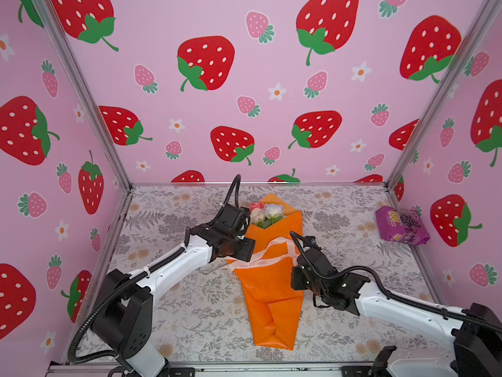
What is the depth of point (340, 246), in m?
1.04
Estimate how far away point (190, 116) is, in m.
1.03
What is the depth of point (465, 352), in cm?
41.7
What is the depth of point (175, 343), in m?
0.82
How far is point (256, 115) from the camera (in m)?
1.03
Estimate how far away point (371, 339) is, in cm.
83.1
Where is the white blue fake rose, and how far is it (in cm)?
(273, 209), 103.8 cm
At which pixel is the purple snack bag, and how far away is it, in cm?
(407, 227), 102.5 cm
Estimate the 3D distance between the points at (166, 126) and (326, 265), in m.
0.78
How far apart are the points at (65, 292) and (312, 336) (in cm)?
76.0
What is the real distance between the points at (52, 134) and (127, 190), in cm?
48.0
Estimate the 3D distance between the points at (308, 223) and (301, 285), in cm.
38.8
